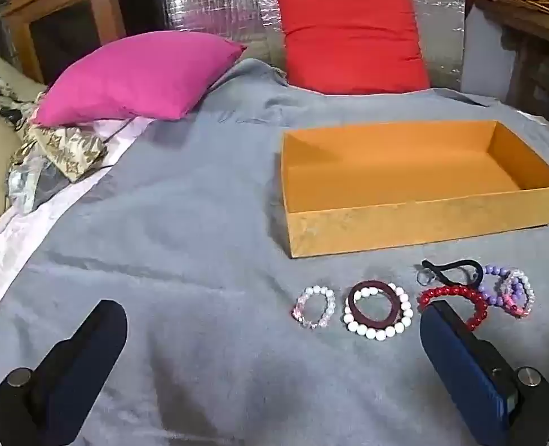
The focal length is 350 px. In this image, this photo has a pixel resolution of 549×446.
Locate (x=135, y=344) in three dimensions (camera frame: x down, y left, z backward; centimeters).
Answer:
(12.3, 13.7, -31.0)

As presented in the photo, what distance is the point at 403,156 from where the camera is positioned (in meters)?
0.511

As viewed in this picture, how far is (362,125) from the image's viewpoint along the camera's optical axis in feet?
1.598

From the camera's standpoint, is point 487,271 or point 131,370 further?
point 487,271

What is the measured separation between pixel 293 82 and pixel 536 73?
0.871m

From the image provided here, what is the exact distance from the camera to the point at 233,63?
74.0cm

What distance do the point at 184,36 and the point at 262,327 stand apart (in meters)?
0.652

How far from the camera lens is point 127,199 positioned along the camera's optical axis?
511 millimetres

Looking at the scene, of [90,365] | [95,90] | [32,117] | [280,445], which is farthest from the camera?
[32,117]

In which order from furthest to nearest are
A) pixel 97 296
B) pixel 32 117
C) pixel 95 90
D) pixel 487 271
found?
pixel 32 117, pixel 95 90, pixel 97 296, pixel 487 271

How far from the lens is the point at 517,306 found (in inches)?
10.68

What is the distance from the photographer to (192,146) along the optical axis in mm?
625

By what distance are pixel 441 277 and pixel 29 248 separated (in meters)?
0.585

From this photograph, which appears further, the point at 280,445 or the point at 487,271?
the point at 487,271

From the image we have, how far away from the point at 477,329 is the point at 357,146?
1.064 ft

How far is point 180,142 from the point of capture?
0.635 m

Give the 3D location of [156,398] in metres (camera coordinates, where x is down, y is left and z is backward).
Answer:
(0.157, 0.103, -0.266)

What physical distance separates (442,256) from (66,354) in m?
0.369

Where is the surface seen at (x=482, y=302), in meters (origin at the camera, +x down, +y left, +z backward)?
(0.080, -0.202, -0.287)

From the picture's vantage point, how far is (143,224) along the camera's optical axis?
0.460 meters

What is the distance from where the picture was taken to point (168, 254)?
1.343 ft

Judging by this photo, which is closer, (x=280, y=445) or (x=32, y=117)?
(x=280, y=445)

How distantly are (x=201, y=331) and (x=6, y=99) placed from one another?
2.851ft
